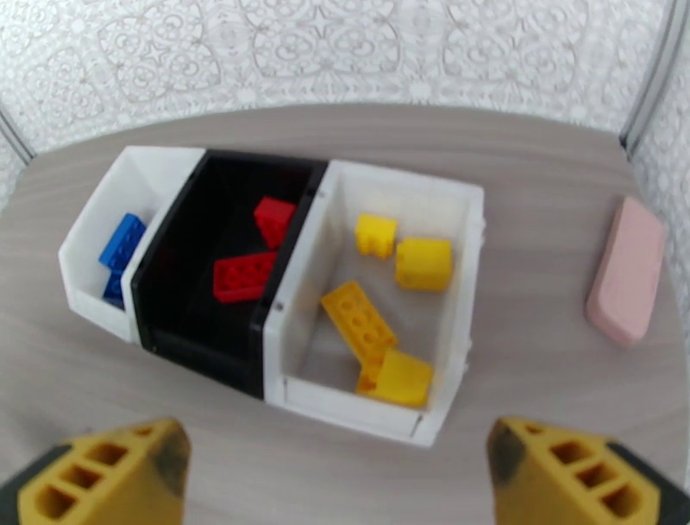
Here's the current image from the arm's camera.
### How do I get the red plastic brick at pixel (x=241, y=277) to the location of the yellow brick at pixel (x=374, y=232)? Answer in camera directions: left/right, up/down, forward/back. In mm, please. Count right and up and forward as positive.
[112, 37, -6]

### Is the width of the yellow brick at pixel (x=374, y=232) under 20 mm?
No

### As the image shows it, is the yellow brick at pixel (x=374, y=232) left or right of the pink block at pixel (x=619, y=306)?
left

